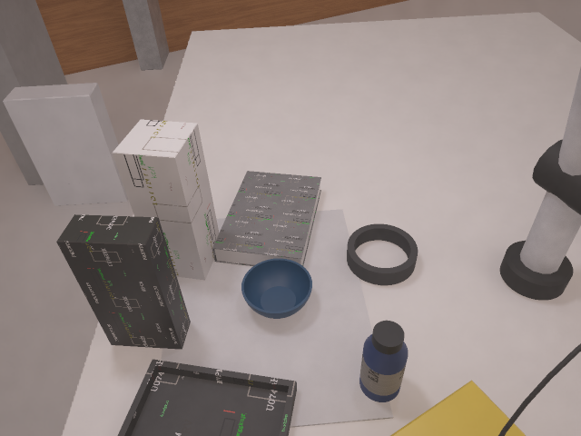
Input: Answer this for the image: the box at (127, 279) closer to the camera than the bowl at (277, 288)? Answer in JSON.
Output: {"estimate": true}
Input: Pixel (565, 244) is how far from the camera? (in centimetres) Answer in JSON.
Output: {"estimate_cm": 53.3}
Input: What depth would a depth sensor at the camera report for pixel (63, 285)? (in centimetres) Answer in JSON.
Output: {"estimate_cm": 171.0}
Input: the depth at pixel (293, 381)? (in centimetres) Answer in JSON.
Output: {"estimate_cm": 48.8}
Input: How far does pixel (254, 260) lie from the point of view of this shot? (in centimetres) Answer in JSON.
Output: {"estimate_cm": 63.2}
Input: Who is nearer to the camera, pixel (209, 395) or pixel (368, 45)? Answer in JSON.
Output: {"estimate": "pixel (209, 395)"}
